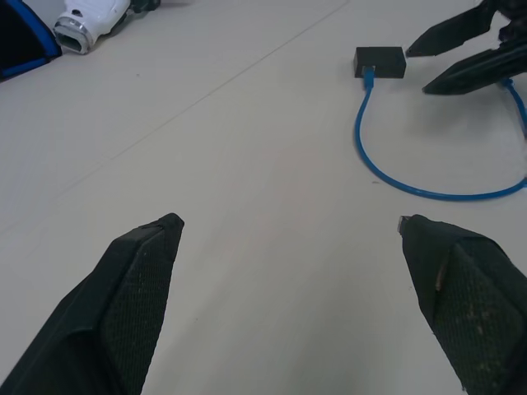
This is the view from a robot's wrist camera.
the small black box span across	5.2 cm
